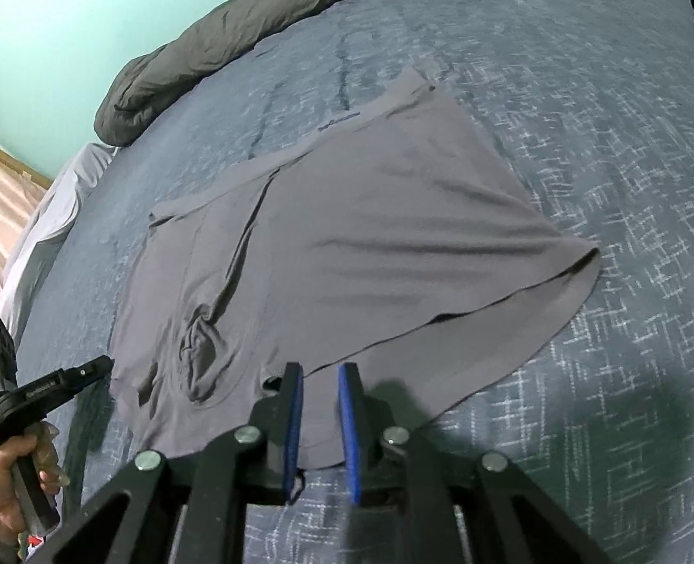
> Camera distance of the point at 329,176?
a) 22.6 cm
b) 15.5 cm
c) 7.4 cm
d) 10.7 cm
a) 22.6 cm
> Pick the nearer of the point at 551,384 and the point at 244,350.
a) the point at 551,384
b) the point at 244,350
a) the point at 551,384
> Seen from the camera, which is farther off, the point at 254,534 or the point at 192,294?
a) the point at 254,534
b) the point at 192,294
b) the point at 192,294
